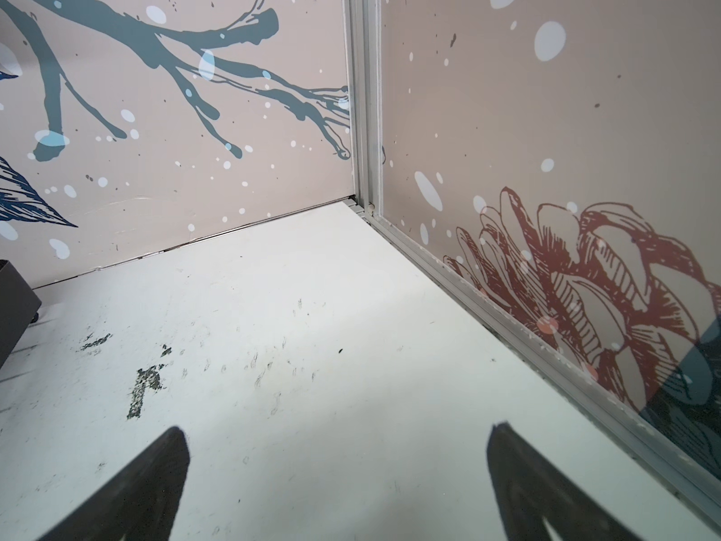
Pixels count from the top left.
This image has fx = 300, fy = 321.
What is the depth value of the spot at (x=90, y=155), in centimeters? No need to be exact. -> 36 cm
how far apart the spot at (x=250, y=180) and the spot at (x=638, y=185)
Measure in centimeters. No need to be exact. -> 44 cm
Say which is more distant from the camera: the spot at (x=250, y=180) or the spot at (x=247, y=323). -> the spot at (x=250, y=180)
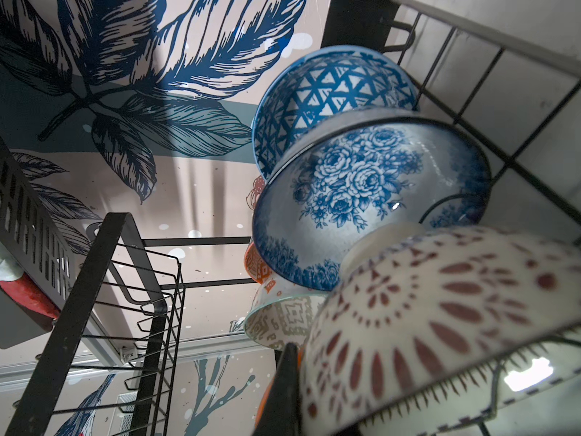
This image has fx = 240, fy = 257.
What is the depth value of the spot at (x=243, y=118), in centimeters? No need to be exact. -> 34 cm
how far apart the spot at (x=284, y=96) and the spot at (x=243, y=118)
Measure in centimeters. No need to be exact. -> 18 cm
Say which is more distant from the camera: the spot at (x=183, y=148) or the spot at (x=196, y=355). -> the spot at (x=196, y=355)
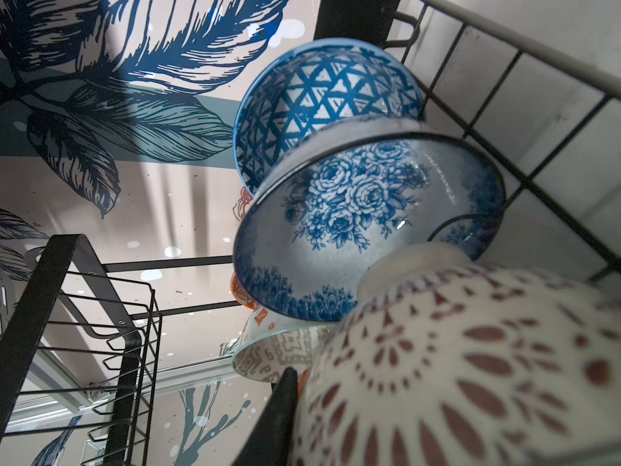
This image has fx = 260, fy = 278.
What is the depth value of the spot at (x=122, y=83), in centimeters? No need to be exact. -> 27 cm
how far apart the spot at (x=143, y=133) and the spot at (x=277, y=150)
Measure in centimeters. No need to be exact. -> 20 cm
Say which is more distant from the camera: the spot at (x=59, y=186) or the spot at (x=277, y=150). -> the spot at (x=59, y=186)
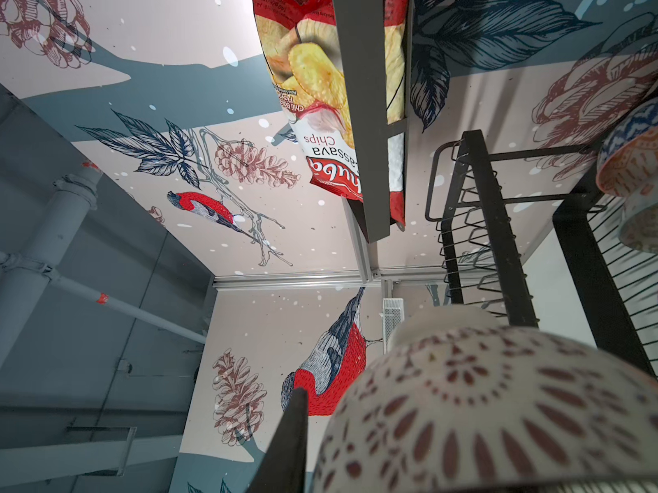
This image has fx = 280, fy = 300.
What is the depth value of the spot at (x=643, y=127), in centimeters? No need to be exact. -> 24 cm
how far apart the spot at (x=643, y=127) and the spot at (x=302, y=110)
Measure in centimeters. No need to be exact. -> 33 cm
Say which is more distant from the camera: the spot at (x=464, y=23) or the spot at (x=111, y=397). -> the spot at (x=111, y=397)
